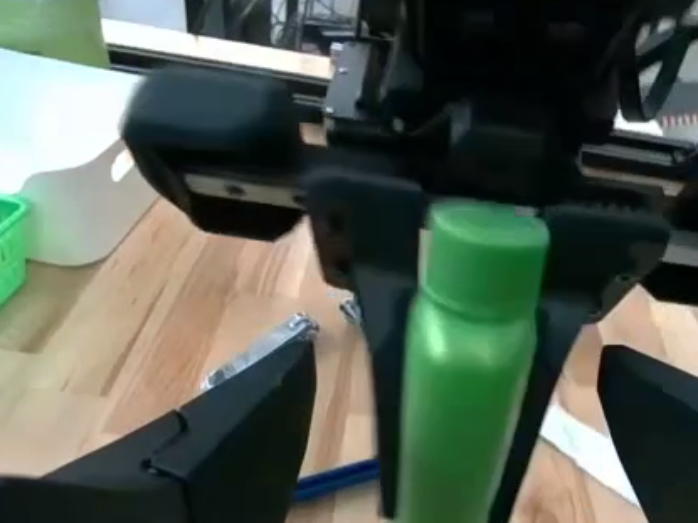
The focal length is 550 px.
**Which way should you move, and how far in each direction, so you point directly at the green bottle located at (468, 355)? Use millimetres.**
0 mm to the right and 9 mm up in the gripper's frame.

